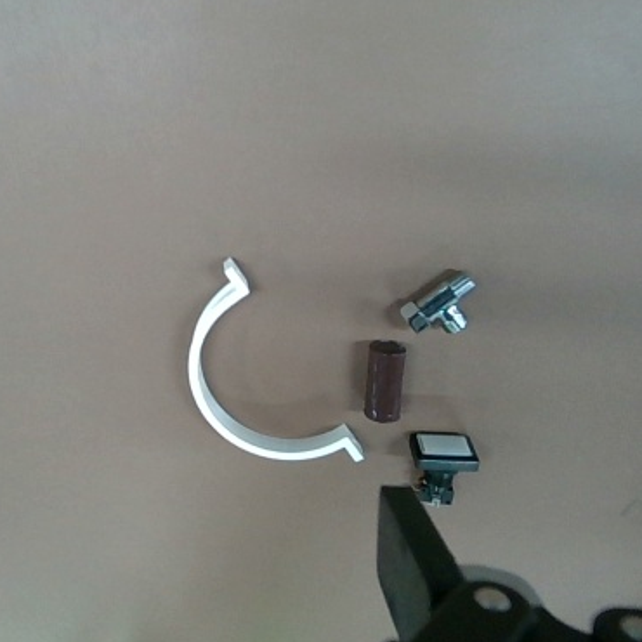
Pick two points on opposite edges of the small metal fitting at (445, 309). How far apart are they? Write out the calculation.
Real size ~ 4.1 cm
Endpoints: (431, 288), (458, 330)
Size in pixels = sqrt((458 - 431)**2 + (330 - 288)**2) = 50 px
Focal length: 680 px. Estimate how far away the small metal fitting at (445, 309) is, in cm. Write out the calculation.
Distance from the camera = focal length * real size / size in pixels = 680 * 4.1 / 50 = 55.8 cm
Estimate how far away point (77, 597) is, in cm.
64.4
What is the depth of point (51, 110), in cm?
51.8
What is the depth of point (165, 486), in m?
0.60
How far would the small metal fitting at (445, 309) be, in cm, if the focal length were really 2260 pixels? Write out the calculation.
Distance from the camera = focal length * real size / size in pixels = 2260 * 4.1 / 50 = 185.3 cm
